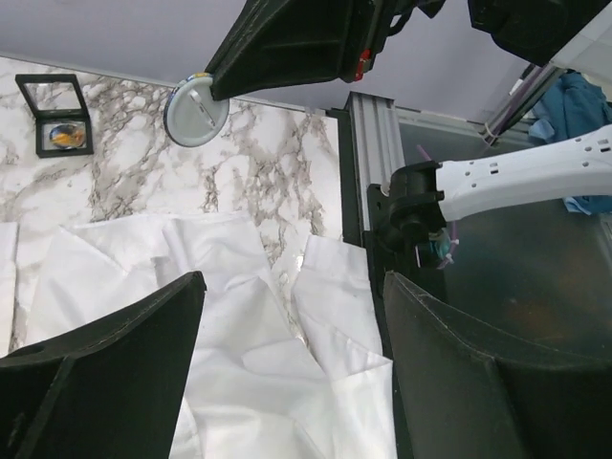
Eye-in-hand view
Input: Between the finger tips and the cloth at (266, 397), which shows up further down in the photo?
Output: the cloth at (266, 397)
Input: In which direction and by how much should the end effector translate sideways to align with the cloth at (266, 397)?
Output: left by 3.3 centimetres
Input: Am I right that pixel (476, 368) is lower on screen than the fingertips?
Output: yes
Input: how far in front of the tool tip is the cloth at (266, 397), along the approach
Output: about 2.6 centimetres
